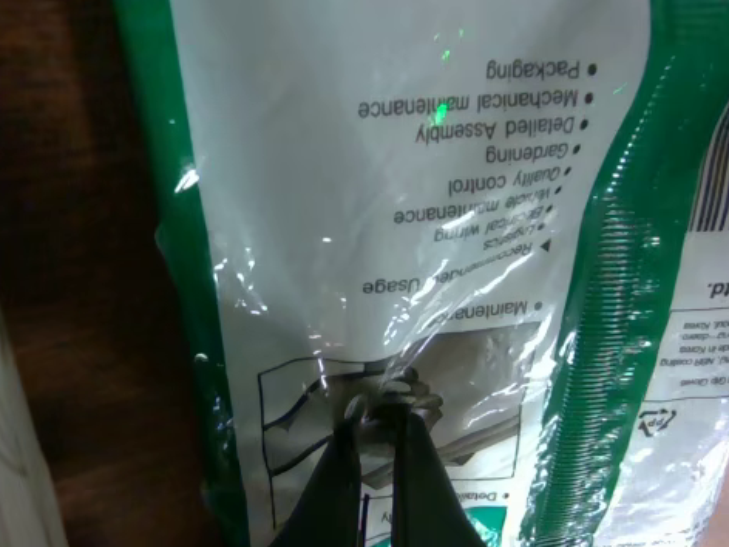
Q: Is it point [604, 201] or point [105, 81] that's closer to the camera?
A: Point [105, 81].
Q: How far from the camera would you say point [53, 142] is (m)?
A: Approximately 0.064 m.
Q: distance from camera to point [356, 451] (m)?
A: Approximately 0.082 m.
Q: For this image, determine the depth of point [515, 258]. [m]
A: Approximately 0.086 m.
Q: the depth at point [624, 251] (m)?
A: Approximately 0.090 m.
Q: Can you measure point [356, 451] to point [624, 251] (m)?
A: Approximately 0.059 m.
